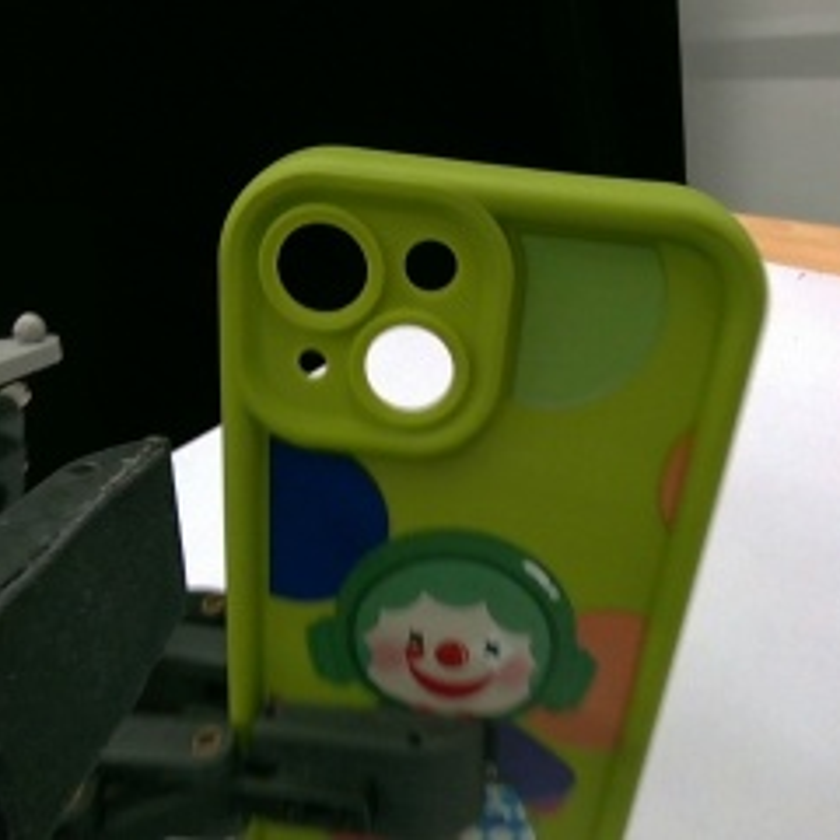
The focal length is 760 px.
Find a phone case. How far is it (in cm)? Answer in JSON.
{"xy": [491, 320], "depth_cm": 10.5}
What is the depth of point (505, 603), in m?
0.124
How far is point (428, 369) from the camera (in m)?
0.453
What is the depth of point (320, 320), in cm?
10.9
